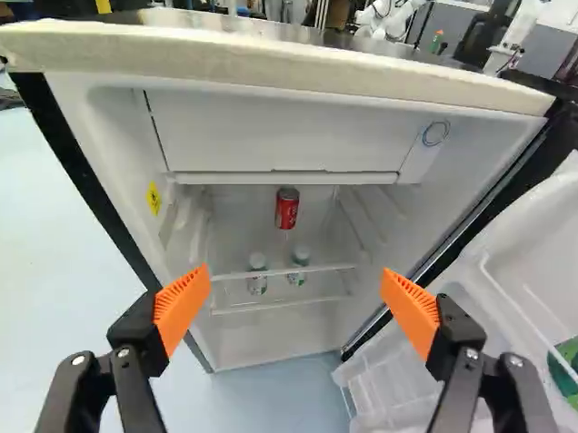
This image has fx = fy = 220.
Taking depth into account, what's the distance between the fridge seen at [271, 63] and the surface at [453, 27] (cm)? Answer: 345.9
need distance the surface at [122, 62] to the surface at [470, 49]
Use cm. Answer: 264.9
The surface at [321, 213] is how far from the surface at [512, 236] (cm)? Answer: 55.3
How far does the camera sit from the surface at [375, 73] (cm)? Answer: 15.8
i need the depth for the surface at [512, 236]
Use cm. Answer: 20.0
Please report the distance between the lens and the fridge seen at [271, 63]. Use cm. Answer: 14.8
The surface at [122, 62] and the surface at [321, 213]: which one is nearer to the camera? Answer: surface at [122, 62]
